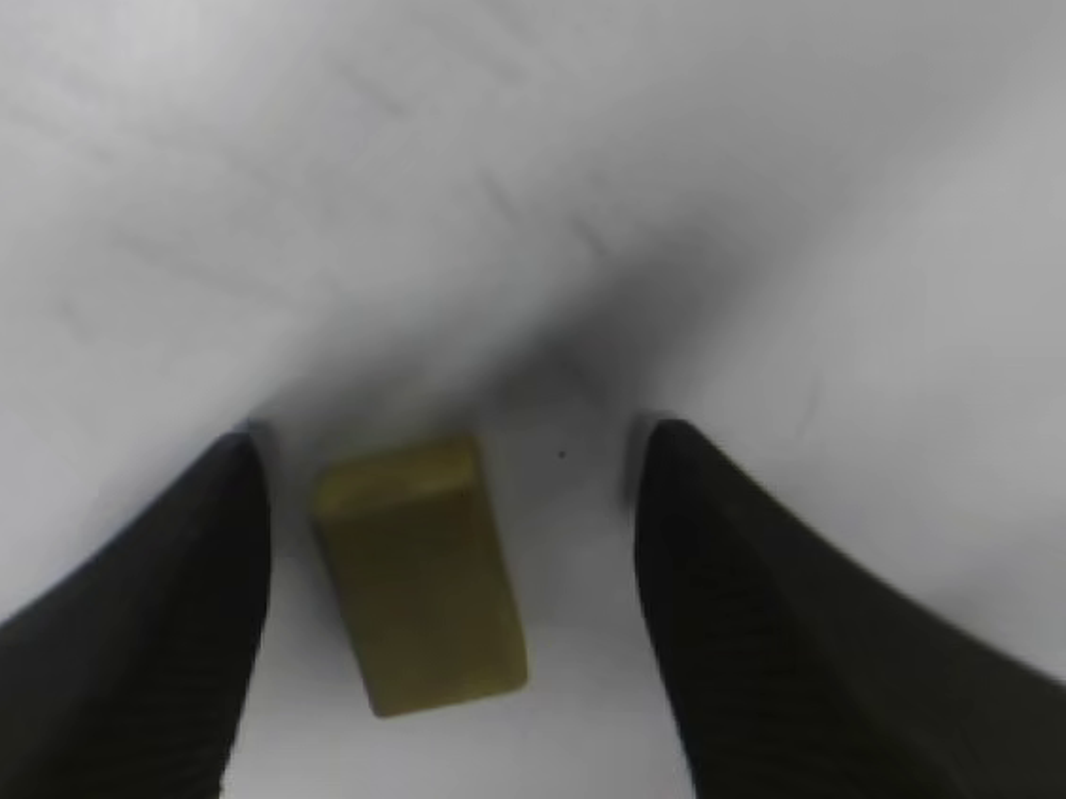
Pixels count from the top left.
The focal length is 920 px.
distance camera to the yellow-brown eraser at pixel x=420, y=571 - 116 mm
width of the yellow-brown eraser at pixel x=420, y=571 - 22 mm
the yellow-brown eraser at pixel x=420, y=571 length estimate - 35 mm
